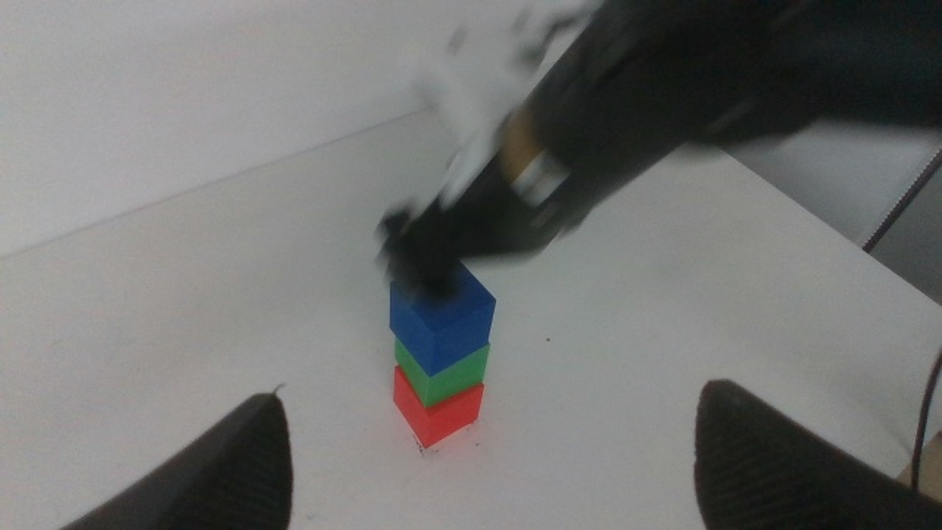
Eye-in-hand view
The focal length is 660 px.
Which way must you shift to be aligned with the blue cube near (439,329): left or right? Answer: left
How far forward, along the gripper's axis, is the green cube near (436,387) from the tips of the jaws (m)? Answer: 0.30 meters
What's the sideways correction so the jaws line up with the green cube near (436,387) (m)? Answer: 0.03 meters left
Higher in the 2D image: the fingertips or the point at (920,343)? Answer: the point at (920,343)
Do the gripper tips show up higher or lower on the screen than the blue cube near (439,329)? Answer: lower
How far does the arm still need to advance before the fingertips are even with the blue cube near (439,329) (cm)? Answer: 27 centimeters
